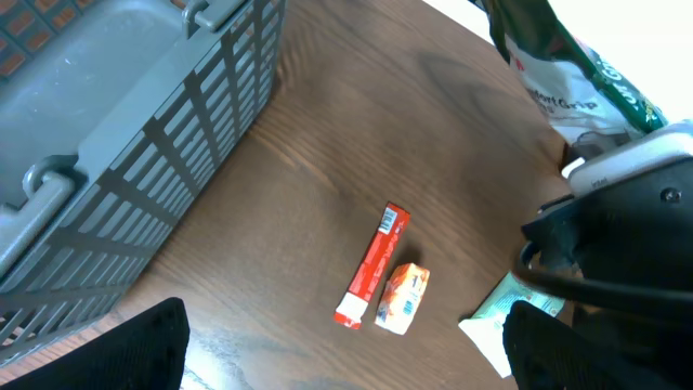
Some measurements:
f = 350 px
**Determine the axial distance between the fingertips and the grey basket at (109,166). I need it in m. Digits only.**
0.104

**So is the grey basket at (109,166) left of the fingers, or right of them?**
left

